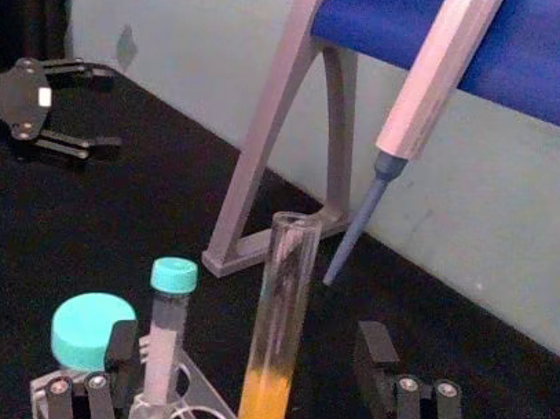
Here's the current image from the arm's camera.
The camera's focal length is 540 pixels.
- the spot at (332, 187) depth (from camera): 52.7 cm
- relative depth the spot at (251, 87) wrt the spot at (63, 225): 16.6 cm
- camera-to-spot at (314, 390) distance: 37.4 cm
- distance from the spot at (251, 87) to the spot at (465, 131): 26.8 cm
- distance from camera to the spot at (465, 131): 46.0 cm
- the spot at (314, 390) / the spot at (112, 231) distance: 22.5 cm
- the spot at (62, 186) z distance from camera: 52.5 cm
